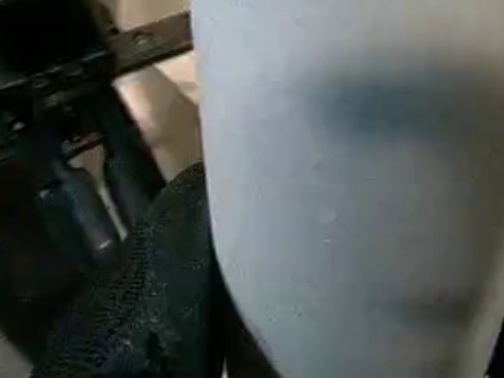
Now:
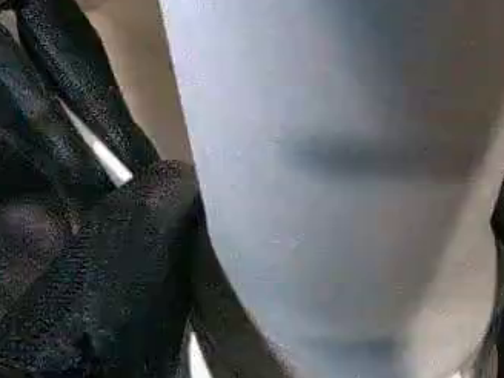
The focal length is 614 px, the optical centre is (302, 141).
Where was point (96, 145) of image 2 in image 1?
hidden
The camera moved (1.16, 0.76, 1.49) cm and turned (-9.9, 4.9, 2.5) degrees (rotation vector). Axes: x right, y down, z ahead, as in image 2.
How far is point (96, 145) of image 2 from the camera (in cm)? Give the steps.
Match in image 1: hidden, so can't triangulate
Estimated depth ≈ 16.6 cm
